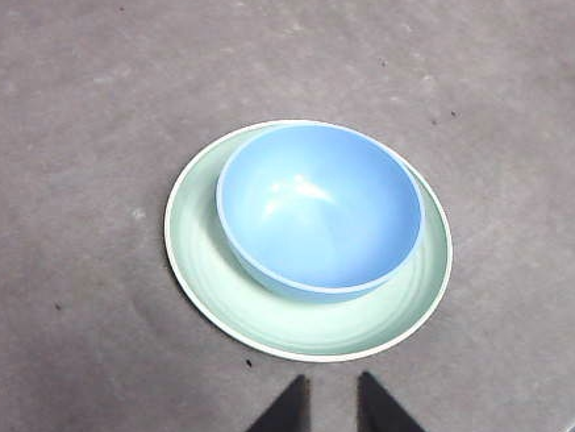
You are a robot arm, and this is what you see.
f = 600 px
1. What is the distance between the camera and the spot at (x=166, y=210) in m? Format: JSON
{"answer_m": 0.416}
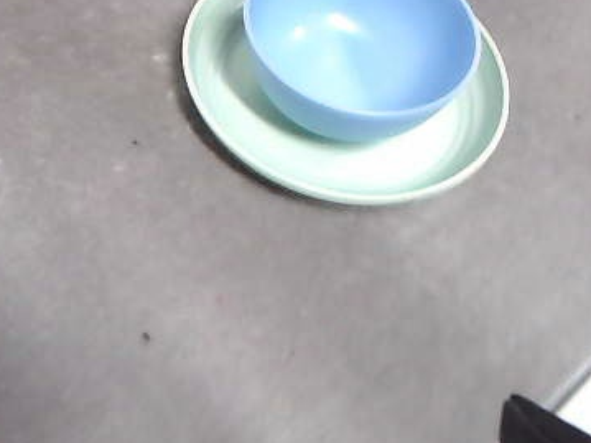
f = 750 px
2. What is the distance between the camera and the bowl @ (x=359, y=37) in m? Format: JSON
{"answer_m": 0.497}
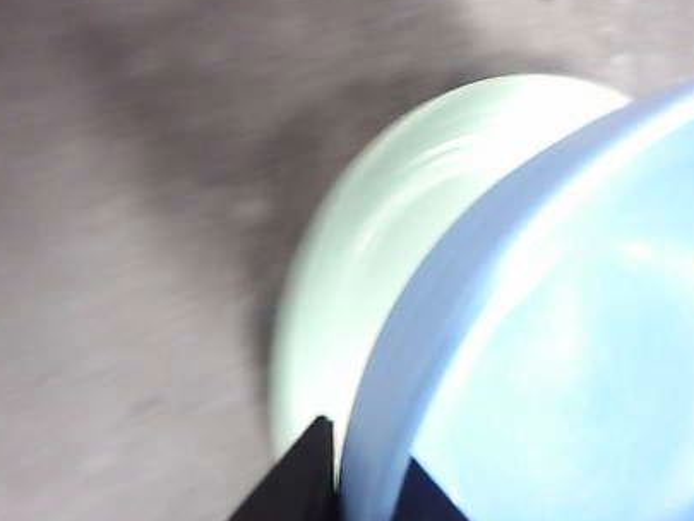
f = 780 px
3. What is the distance between the camera and the bowl @ (x=645, y=388) in m? Format: JSON
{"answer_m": 0.166}
